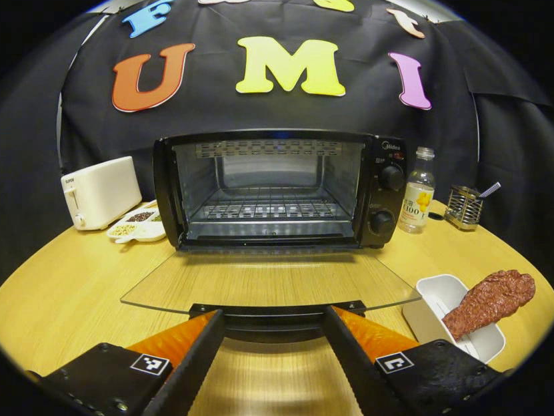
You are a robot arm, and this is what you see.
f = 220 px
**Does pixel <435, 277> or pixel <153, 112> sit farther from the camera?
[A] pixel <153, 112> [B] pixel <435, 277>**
[A] pixel <153, 112>

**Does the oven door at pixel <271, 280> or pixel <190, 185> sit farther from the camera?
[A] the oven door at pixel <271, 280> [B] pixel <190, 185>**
[B] pixel <190, 185>

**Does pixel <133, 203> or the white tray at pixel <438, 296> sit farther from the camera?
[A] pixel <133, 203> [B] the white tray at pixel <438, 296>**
[A] pixel <133, 203>

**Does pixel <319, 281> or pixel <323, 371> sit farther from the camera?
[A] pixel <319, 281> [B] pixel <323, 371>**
[A] pixel <319, 281>

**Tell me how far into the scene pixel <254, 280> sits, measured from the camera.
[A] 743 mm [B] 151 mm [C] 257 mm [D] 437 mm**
[C] 257 mm

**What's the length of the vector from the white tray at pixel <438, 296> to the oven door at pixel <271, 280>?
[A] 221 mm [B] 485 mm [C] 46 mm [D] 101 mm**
[A] 221 mm

